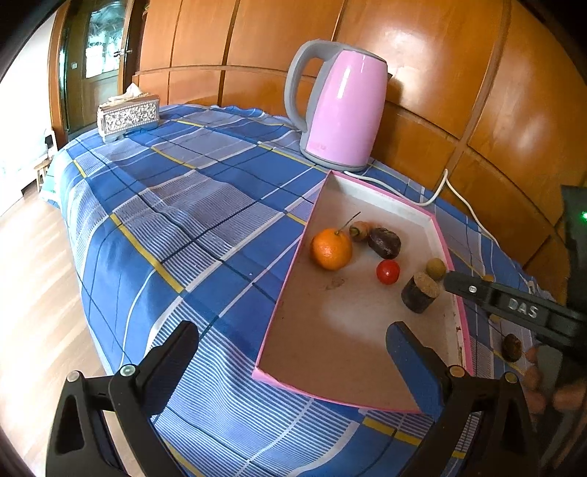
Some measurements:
If the red tomato at (x=388, y=270) must leave the photo by the nearest side, which way does it travel, left or right?
Answer:
Right
Would the blue plaid cloth at (x=184, y=217) be cut away before the middle if you cropped the photo bit by bit from its right side?
Answer:
No
Using the usual image convention with the origin at the top-left corner, which has a greater row index: the pink kettle or the red tomato at (x=388, y=270)?
Answer:
The red tomato
